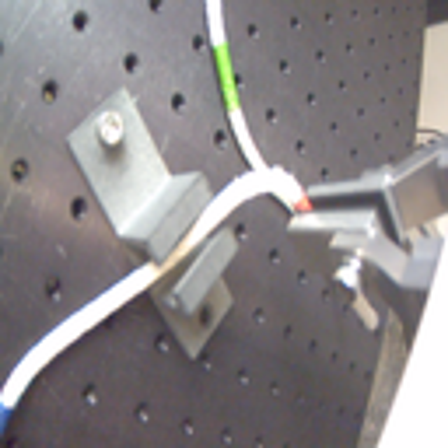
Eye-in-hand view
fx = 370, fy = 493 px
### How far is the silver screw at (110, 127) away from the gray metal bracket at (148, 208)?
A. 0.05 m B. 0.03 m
B. 0.03 m

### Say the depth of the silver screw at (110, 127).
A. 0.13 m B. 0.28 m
A. 0.13 m

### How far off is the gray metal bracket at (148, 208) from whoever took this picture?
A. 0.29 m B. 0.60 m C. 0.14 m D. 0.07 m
C. 0.14 m

